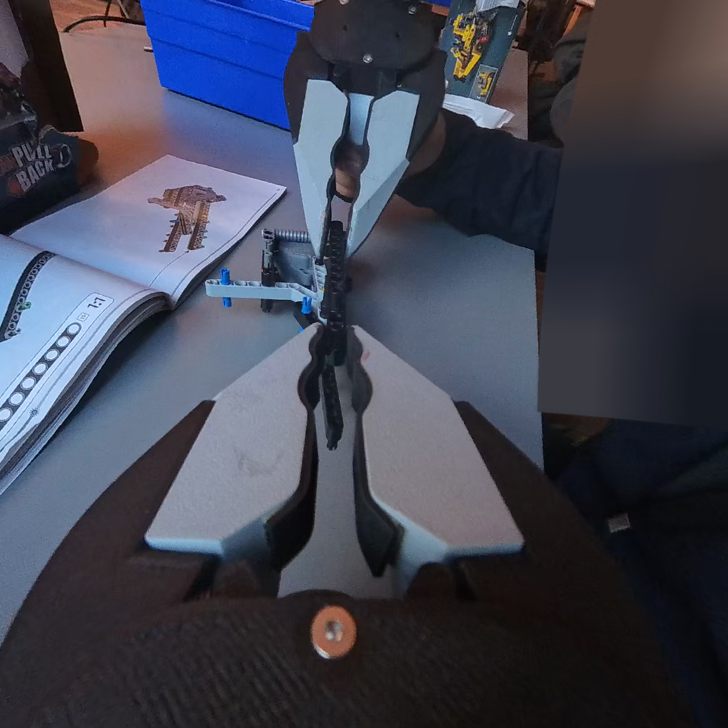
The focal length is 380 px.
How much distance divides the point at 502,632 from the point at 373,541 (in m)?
0.029

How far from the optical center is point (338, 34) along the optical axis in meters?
0.220

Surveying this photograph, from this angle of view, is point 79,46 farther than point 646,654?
Yes

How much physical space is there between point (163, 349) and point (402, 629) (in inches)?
8.29

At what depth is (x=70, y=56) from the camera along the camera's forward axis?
1.659 feet

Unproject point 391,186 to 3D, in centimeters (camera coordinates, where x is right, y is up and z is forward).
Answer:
(1.4, 9.8, 21.4)

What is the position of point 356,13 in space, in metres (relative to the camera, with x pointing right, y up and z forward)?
(-0.006, 0.202, 0.223)

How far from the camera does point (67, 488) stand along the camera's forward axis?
0.157 meters

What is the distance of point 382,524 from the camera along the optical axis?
7.0 centimetres

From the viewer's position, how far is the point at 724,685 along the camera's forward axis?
174 mm

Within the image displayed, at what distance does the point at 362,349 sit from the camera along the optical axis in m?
0.116

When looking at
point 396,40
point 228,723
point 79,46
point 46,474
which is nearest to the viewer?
point 228,723

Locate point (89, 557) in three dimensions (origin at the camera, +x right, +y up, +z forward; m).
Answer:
(-0.045, -0.031, 0.059)

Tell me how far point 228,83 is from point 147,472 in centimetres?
54.3

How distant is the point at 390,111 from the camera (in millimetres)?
217

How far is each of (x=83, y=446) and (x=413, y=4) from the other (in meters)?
0.299

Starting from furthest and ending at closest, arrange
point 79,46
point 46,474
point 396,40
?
point 79,46 > point 396,40 > point 46,474

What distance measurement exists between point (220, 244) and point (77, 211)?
11.1cm

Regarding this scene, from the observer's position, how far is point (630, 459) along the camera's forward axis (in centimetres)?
27.1

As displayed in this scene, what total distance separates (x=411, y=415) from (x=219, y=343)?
0.562 feet

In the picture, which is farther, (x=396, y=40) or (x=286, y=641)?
(x=396, y=40)

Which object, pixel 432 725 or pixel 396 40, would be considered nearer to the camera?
pixel 432 725

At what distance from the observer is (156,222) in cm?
29.1
